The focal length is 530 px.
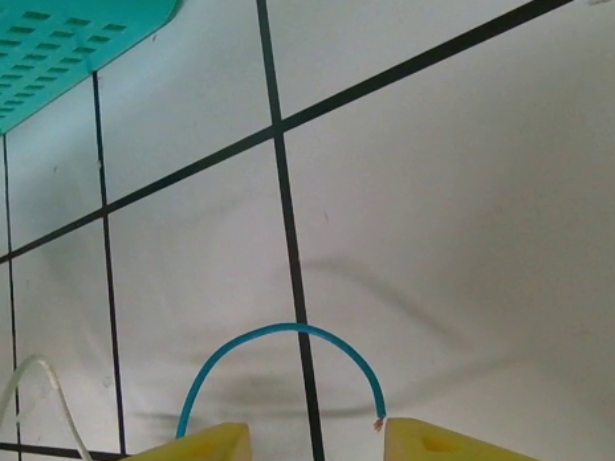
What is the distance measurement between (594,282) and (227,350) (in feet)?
0.34

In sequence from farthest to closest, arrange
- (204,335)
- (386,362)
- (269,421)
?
(204,335)
(269,421)
(386,362)

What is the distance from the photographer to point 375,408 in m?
0.13

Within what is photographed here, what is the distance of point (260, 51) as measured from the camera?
0.537 feet

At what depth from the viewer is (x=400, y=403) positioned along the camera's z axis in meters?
0.12

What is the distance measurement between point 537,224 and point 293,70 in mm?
83

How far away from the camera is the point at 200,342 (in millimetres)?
173

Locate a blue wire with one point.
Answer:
[277,326]

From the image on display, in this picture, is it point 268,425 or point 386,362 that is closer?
point 386,362

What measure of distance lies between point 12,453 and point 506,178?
0.28 m

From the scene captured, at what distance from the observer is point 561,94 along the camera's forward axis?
10.7 cm

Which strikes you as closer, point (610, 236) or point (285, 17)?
point (610, 236)

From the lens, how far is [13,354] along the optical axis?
0.27 metres

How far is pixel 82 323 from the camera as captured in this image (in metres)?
0.23

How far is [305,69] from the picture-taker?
0.497ft

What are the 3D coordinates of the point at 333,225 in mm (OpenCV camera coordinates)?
(7, -1, 141)

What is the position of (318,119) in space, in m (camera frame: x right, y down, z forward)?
(0.003, -0.031, 0.147)

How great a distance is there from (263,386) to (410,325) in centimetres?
5.4
